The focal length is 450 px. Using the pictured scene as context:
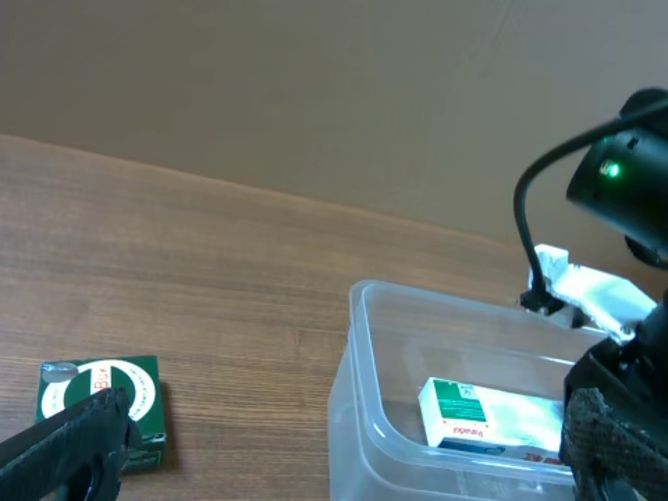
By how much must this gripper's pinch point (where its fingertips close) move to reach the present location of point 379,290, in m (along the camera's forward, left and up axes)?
(0.189, -0.026, 0.009)

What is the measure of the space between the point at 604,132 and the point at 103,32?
1.626ft

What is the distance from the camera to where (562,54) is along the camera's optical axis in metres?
0.54

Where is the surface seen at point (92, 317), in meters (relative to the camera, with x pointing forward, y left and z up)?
(0.335, 0.176, -0.049)

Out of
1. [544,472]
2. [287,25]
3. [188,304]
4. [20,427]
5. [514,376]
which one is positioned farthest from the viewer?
[287,25]

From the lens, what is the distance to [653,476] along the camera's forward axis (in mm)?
67

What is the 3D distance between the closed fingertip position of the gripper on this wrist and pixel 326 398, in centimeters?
24.6

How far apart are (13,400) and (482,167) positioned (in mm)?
562

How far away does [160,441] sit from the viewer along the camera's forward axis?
24.6 cm

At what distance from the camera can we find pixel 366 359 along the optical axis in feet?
0.76

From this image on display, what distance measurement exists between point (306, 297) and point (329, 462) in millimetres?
173

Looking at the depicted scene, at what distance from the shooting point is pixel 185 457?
26.3 cm

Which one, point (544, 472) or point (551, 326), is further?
point (551, 326)

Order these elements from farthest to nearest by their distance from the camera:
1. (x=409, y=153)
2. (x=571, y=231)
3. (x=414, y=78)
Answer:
(x=571, y=231) → (x=409, y=153) → (x=414, y=78)

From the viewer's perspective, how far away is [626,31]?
1.743 feet

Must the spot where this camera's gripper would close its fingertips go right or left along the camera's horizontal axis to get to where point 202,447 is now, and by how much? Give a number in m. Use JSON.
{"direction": "left", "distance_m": 0.081}

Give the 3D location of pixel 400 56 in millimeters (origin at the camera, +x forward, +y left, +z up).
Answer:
(525, -78, 227)

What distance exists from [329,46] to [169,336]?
361mm

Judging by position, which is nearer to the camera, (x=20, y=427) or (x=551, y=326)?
(x=20, y=427)

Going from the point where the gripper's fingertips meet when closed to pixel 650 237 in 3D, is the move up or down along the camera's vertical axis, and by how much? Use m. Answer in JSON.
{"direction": "up", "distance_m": 0.040}

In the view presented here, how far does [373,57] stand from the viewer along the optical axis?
1.717 ft

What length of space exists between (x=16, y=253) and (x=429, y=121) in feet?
1.51

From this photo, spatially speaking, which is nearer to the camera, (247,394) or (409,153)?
(247,394)

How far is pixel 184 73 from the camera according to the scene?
0.51m

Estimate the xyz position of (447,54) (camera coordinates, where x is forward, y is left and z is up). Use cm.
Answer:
(52.9, -13.5, 23.2)

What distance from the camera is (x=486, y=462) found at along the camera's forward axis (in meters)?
0.19

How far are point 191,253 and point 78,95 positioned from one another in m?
0.25
